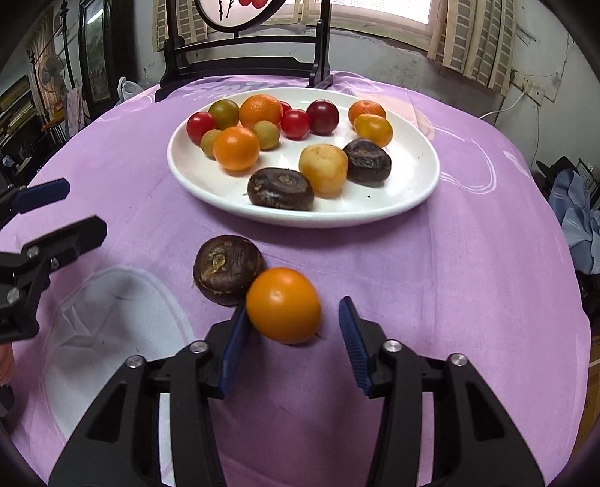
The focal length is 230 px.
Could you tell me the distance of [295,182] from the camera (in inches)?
5.69

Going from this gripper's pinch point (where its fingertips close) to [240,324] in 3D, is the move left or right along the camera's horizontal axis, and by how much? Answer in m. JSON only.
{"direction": "left", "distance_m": 0.026}

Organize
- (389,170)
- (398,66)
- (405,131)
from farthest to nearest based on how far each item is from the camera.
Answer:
(398,66) > (405,131) > (389,170)

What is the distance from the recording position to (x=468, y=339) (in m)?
0.106

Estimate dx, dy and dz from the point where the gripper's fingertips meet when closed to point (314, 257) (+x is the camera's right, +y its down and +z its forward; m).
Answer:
(0.010, -0.028, 0.016)

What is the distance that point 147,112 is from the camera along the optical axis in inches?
11.78

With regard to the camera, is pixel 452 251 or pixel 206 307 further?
pixel 452 251

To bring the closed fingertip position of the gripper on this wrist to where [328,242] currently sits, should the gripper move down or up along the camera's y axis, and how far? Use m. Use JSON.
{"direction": "up", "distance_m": 0.038}

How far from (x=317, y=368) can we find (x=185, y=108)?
380 mm

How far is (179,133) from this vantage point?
18.1 centimetres

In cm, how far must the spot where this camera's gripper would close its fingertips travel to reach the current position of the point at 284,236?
5.1

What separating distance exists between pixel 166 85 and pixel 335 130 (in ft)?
1.390

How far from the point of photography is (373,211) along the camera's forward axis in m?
0.121

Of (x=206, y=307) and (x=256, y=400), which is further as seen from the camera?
(x=206, y=307)

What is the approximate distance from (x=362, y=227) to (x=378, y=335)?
3.59 inches

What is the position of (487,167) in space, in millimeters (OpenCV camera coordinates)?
(251, -102, 214)

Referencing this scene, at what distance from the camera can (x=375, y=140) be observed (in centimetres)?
20.3

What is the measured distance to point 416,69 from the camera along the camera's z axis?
2.082ft

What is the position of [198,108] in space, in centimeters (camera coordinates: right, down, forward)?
(-14.9, -20.5, 27.9)

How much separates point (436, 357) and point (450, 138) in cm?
29.0

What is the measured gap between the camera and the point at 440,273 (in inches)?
5.33

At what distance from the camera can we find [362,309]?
12.5 cm

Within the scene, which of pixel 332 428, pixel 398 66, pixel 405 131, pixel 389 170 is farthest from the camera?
pixel 398 66

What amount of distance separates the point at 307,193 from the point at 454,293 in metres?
0.119

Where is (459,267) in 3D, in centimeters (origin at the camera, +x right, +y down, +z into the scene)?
(11.7, 1.6, 13.7)

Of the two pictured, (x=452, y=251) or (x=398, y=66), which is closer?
(x=452, y=251)

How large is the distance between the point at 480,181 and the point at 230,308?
0.919ft
